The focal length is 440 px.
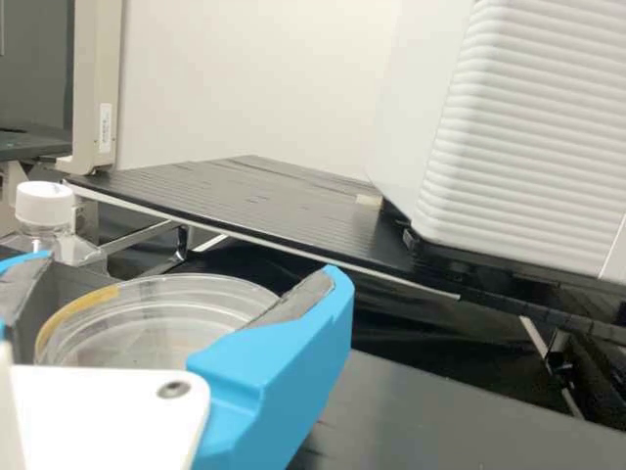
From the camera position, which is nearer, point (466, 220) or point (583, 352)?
point (466, 220)

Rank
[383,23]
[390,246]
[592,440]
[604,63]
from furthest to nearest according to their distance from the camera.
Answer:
[383,23] > [390,246] > [604,63] > [592,440]

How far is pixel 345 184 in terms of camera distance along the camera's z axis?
598mm

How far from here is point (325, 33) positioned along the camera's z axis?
86.9 cm

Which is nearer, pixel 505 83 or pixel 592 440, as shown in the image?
pixel 592 440

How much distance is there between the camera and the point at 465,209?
12.24 inches

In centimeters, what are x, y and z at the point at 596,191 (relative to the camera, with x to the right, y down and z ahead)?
(19.1, -2.9, 29.9)

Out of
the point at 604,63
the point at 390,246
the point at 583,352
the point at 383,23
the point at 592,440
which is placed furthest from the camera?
the point at 383,23

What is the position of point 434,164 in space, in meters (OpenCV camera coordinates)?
(0.084, -0.048, 0.303)

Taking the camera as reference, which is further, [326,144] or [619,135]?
[326,144]

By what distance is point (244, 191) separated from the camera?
0.47m

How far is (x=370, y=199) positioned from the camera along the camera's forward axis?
1.686 ft

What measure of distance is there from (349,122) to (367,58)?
126mm

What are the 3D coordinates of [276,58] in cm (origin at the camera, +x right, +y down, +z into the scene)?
(-7.4, -35.7, 89.8)

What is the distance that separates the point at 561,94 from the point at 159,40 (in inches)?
34.17

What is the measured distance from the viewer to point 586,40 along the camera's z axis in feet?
0.88

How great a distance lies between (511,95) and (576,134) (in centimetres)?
5.1

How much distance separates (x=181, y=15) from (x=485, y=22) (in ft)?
2.65

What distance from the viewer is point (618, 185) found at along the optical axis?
11.66 inches

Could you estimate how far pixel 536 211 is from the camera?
30.8 centimetres

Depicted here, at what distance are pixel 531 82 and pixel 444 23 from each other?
3.43 inches

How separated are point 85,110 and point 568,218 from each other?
1.527 ft

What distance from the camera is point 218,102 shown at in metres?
0.94
